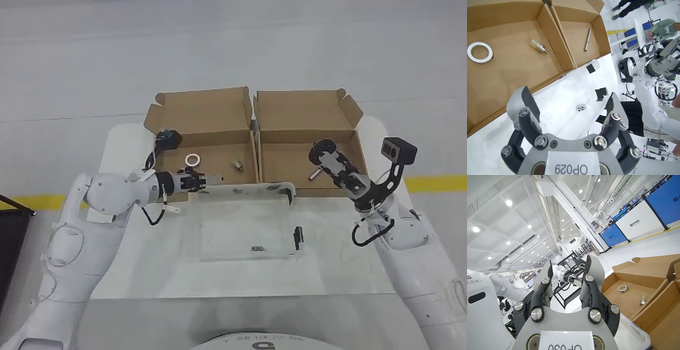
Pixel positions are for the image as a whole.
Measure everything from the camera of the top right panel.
Which one is closer to the lens, the small metal fitting located at (538, 46) or the small grey block located at (581, 107), in this image? Answer in JSON.
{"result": "small metal fitting"}

Quick one: depth of the steel pin located at (587, 39)? I need it in cm. Answer in JSON.
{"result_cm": 40.6}

What's the range from the camera to the spot at pixel (539, 55)? I need it in cm. Answer in JSON.
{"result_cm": 26.4}

